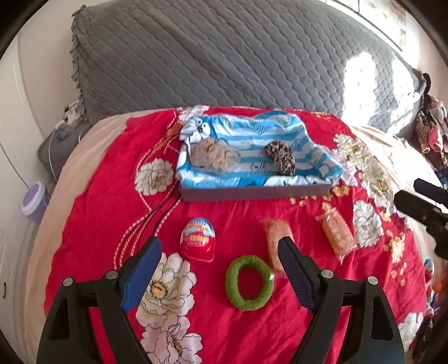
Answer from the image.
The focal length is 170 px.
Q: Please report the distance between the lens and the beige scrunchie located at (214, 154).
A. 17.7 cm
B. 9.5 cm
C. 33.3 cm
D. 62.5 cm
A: C. 33.3 cm
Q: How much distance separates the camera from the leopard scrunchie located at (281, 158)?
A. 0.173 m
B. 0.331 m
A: B. 0.331 m
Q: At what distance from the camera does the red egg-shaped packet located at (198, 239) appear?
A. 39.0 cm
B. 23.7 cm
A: B. 23.7 cm
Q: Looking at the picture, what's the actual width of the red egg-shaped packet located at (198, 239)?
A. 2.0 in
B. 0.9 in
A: A. 2.0 in
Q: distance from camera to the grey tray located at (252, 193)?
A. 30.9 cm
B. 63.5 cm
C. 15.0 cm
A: A. 30.9 cm
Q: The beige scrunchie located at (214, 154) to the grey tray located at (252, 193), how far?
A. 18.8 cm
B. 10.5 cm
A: B. 10.5 cm
